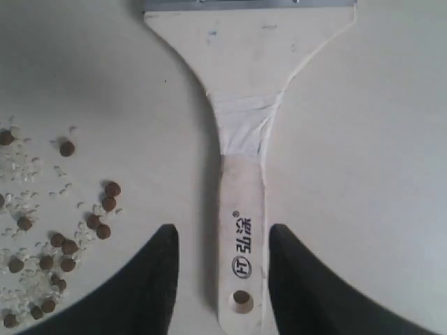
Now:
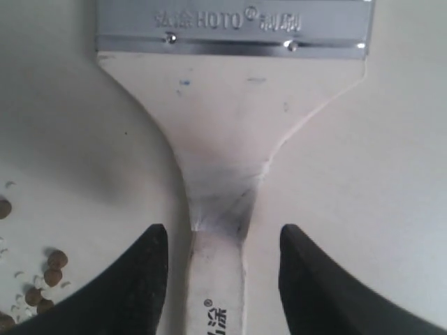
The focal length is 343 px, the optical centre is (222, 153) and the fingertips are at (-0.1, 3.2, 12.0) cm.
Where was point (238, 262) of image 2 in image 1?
[259, 178]
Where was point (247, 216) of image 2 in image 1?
[265, 139]
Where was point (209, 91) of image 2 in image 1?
[231, 39]
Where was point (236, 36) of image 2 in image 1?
out of view
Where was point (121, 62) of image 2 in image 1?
[163, 19]
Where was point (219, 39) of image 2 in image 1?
out of view
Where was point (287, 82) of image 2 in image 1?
[292, 28]
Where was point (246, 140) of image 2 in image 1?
[261, 79]
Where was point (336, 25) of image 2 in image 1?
out of view
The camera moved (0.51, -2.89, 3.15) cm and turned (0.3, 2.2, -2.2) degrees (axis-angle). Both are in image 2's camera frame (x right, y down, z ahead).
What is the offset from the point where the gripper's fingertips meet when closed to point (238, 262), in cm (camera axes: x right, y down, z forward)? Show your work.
Match in image 1: (259, 178)
Lens distortion: small
Without the rotation = (259, 178) rotated by (-0.3, -2.2, 2.2) degrees = (245, 181)
Shift in y = 181 - 262 = -81 px
Pixels from centre = 181 - 153 = 28 px
Depth = (focal length · move down - pixels from centre · move ahead) / shift = (343 · (-2.89) - 28 · 3.15) / (-81) = (-991.27 - 88.2) / (-81) = -1079.47 / (-81) = 13.3 cm
Right of the camera = (x - centre x) · depth / focal length = (238 - 222) · 13.3 / 343 = 0.6 cm
Down from the camera = (y - centre y) · depth / focal length = (262 - 153) · 13.3 / 343 = 4.2 cm
From the fingertips = (right, down, depth) - fingertips = (0.6, 4.2, 13.3) - (-0.1, 3.2, 12.0) = (0.7, 1.0, 1.3) cm
Between the fingers? maybe
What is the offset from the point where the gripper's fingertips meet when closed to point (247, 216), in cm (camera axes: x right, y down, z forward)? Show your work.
Match in image 1: (265, 139)
Lens distortion: small
Without the rotation = (265, 139) rotated by (-0.3, -2.2, 2.2) degrees = (252, 142)
Shift in y = 142 - 216 = -74 px
Pixels from centre = 142 - 153 = -11 px
Depth = (focal length · move down - pixels from centre · move ahead) / shift = (343 · (-2.89) - (-11) · 3.15) / (-74) = (-991.27 - (-34.65)) / (-74) = -956.62 / (-74) = 12.9 cm
Right of the camera = (x - centre x) · depth / focal length = (247 - 222) · 12.9 / 343 = 0.9 cm
Down from the camera = (y - centre y) · depth / focal length = (216 - 153) · 12.9 / 343 = 2.4 cm
From the fingertips = (right, down, depth) - fingertips = (0.9, 2.4, 12.9) - (-0.1, 3.2, 12.0) = (1.0, -0.8, 0.9) cm
Between the fingers? maybe
